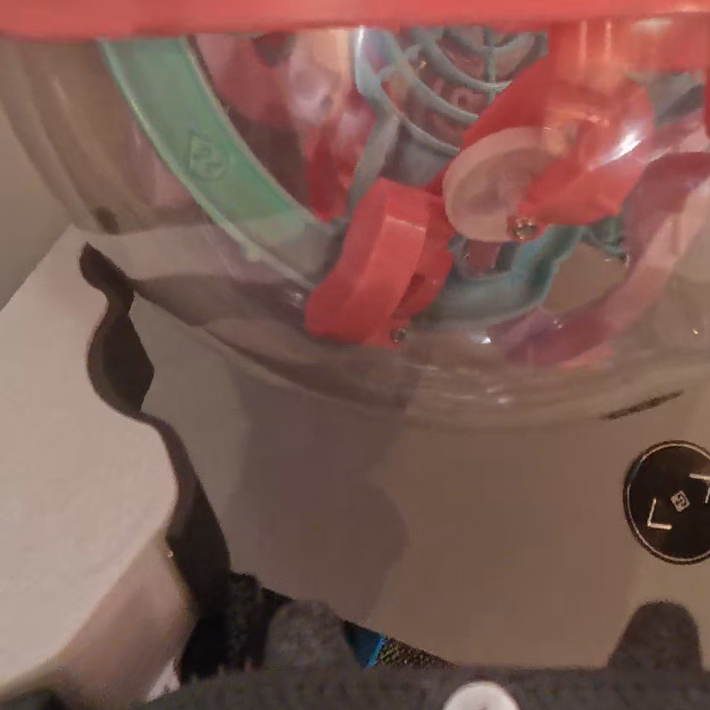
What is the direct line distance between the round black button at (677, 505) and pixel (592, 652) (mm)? 47 mm.
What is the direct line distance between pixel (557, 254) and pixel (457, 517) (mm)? 145 mm.
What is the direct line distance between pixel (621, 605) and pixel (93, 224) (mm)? 177 mm.
